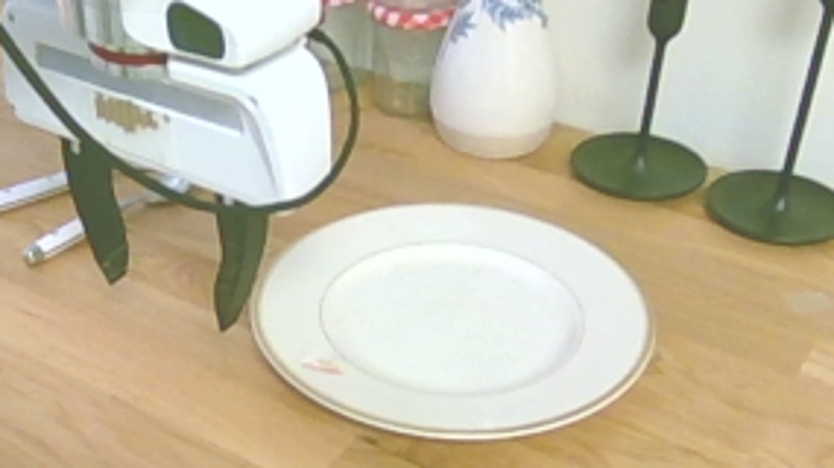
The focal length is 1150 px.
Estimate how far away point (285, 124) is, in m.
0.533
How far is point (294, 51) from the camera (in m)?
0.544
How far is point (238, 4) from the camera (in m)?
0.517
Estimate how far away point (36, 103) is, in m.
0.629
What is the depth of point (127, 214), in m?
0.674
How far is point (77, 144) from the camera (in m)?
0.638
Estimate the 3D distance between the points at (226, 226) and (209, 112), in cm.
6.5
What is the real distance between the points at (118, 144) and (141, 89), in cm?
3.9
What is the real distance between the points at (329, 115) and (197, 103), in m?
0.065
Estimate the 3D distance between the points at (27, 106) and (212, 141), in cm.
13.2
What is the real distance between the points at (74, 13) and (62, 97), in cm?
8.2
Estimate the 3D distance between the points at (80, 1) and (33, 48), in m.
0.090
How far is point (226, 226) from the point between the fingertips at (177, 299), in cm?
8.9
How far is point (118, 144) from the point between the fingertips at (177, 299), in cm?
10.6
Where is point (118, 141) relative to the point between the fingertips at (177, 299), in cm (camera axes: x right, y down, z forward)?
-2.1, -7.9, -7.0
